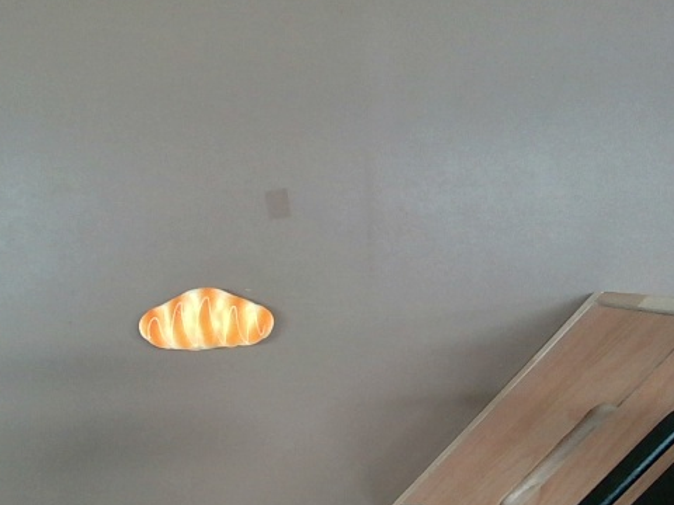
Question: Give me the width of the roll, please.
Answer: 59 mm.

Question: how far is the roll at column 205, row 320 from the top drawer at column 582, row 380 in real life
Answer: 337 mm.

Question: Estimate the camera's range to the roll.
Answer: 528 mm.

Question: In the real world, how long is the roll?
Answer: 131 mm.

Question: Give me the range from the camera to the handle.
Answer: 319 mm.

